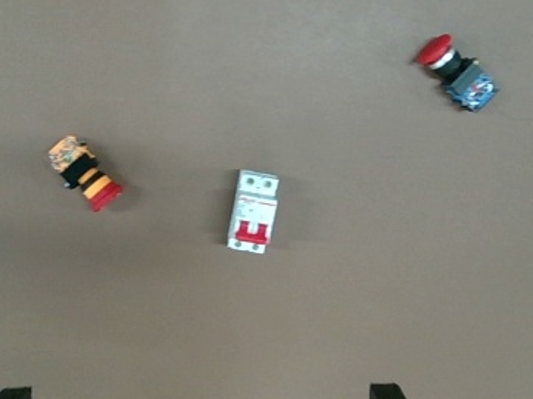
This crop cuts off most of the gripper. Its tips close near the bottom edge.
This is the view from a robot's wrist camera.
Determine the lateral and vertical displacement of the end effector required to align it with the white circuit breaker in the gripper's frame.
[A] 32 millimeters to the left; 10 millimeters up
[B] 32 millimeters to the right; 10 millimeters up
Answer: [B]
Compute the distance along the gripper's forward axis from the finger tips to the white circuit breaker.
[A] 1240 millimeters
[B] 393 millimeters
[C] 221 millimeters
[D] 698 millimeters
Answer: [B]
